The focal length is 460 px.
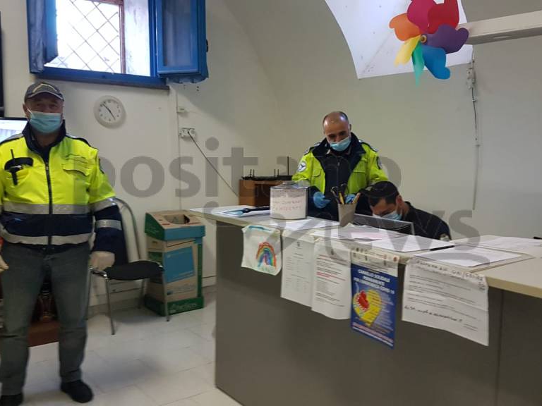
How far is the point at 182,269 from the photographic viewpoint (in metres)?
3.68

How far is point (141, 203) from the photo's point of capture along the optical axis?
386 centimetres

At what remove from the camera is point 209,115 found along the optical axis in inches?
164

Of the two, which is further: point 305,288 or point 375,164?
point 375,164

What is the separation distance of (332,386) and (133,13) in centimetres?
336

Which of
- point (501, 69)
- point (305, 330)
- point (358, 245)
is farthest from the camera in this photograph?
point (501, 69)

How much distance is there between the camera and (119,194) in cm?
375

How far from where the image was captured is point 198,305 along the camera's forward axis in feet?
12.5

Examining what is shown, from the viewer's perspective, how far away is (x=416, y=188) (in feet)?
11.3

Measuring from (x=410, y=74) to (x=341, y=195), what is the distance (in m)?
1.69

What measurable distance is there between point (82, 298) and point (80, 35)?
2233mm

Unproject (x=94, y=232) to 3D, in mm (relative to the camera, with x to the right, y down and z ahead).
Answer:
(-916, 152, 2440)

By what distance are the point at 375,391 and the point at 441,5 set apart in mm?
1359

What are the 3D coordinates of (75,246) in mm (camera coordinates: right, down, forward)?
(-972, 216, 2341)

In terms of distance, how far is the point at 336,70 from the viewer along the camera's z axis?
3.83 meters

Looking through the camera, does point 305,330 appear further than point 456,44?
Yes

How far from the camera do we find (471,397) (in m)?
1.31

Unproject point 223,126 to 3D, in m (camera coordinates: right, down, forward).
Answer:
(-0.44, -0.70, 4.27)

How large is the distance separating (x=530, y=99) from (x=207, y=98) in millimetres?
2582

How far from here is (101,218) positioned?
7.80 ft

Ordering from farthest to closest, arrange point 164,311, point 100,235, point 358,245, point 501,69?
point 164,311, point 501,69, point 100,235, point 358,245

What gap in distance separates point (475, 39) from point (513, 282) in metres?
0.95
